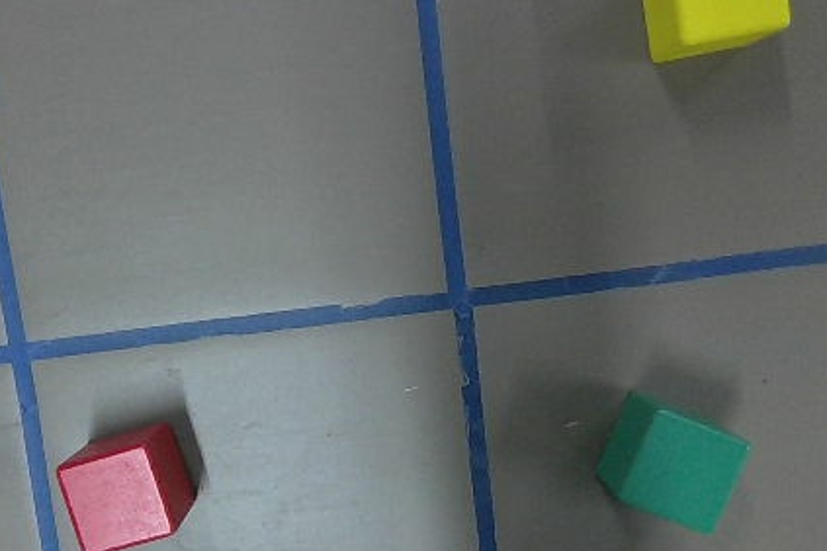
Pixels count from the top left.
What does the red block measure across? 6.4 cm.
